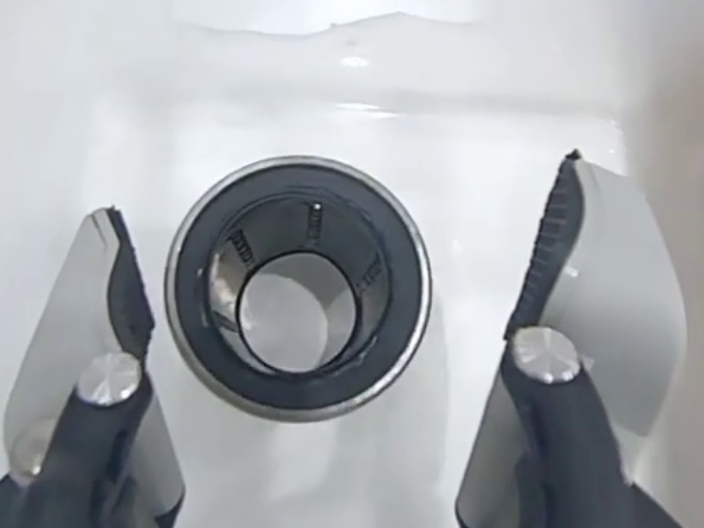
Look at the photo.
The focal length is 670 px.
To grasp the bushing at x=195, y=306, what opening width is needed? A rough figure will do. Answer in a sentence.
For the bushing at x=195, y=306, the width is 5 cm.

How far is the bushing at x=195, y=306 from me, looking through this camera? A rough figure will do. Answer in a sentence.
From where the picture was taken, the bushing at x=195, y=306 is about 12 cm away.

